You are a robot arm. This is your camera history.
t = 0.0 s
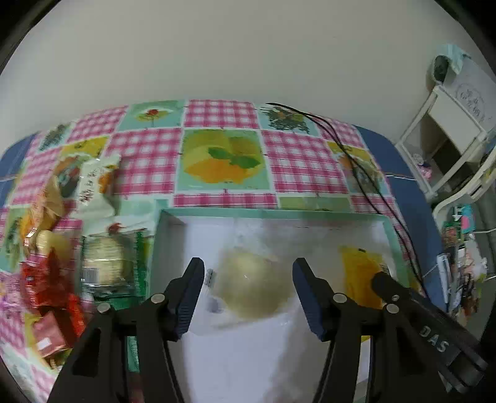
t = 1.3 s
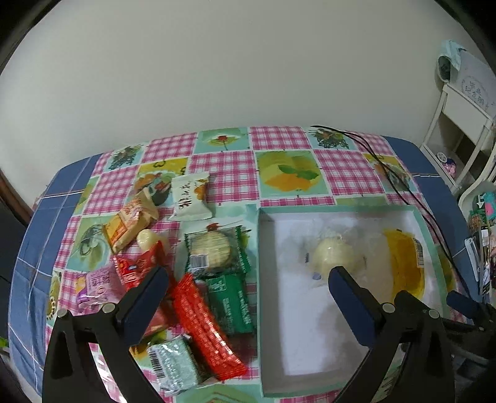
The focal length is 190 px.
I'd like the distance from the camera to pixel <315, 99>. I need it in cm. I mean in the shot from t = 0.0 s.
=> 34.5 cm.
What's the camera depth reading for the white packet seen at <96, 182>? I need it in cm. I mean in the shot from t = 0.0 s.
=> 17.6 cm.
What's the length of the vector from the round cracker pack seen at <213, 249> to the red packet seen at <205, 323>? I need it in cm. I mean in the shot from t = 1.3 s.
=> 9.2 cm.
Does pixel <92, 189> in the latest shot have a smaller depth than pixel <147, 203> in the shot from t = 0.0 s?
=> No.
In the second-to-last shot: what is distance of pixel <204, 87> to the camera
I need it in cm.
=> 29.8 cm.
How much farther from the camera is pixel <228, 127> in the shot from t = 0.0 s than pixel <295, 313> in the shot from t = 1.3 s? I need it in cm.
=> 8.3 cm.
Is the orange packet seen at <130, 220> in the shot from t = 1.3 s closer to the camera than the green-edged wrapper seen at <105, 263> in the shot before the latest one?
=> No.
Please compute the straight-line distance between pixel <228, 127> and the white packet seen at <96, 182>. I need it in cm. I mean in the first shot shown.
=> 20.9 cm.
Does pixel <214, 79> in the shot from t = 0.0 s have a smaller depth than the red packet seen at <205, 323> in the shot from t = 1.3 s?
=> No.
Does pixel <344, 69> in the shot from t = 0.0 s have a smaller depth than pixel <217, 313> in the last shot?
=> No.
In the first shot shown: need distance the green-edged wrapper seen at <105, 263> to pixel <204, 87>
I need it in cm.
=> 33.1 cm.
